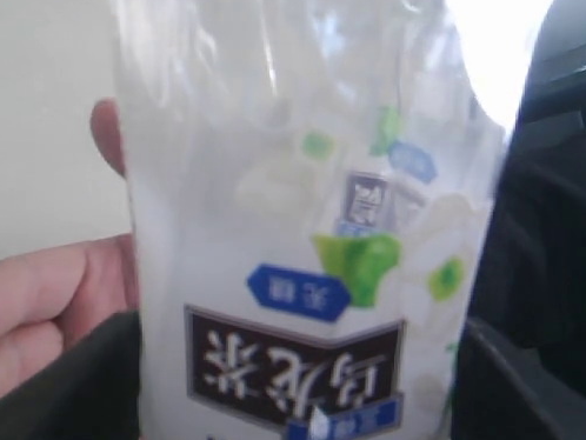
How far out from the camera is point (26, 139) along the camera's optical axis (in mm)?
274

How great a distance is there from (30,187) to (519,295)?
31.9cm

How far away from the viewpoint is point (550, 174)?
44.0 cm

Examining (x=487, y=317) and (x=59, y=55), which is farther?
(x=487, y=317)

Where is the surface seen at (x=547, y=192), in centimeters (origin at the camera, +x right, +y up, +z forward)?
(19.0, 2.1, 43.2)

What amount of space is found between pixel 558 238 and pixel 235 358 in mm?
409

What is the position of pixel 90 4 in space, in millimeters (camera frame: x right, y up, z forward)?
(-111, 118, 317)

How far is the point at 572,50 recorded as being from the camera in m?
1.03

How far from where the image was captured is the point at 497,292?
1.299ft

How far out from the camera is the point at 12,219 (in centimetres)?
26.1

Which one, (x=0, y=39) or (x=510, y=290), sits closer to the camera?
(x=0, y=39)

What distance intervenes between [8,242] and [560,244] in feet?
1.19

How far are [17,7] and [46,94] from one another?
0.04 m

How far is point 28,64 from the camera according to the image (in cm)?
28.4

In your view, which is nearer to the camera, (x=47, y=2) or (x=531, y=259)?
(x=47, y=2)

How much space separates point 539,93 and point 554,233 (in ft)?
2.94

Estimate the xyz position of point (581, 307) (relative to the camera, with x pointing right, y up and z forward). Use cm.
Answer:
(21.8, -6.6, 44.2)

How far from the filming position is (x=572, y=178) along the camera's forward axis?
1.439 ft

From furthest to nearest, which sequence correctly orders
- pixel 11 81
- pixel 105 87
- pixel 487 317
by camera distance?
1. pixel 487 317
2. pixel 105 87
3. pixel 11 81

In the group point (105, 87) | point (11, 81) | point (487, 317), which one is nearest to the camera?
point (11, 81)

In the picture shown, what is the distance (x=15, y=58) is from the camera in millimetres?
279

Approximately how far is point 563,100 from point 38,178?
1.21m

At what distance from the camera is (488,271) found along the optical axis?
1.296 ft
